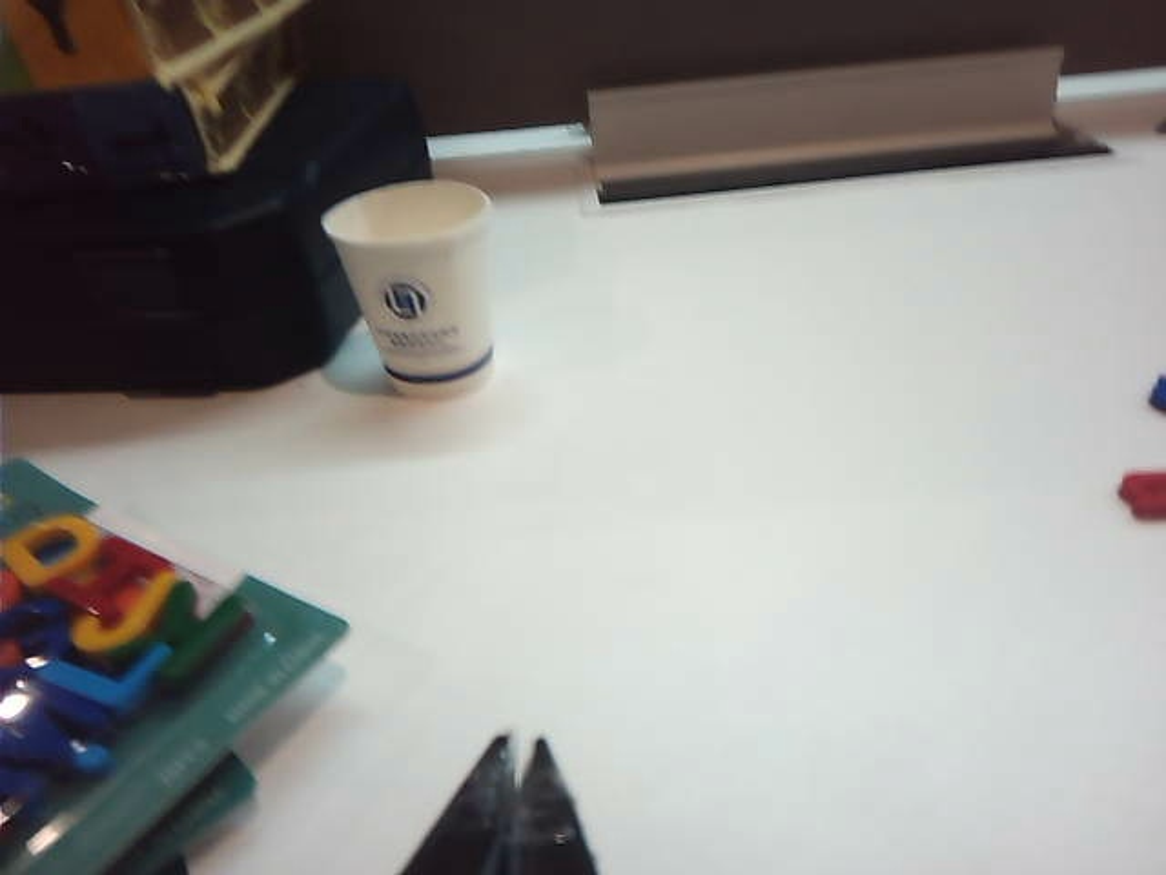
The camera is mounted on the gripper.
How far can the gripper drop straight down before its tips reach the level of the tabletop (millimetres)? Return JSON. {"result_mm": 130}
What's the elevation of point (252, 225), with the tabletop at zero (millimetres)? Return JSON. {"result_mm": 83}
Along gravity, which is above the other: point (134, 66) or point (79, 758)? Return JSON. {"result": "point (134, 66)"}
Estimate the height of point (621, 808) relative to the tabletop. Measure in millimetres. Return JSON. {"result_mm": 0}
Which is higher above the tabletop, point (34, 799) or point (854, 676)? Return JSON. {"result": "point (34, 799)"}
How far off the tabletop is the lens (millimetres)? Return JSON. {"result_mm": 216}
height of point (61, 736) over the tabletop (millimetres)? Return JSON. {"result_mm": 38}
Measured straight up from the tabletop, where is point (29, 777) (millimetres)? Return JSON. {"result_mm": 34}
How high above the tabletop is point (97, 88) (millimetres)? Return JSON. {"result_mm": 140}
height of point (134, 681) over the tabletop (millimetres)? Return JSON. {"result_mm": 40}
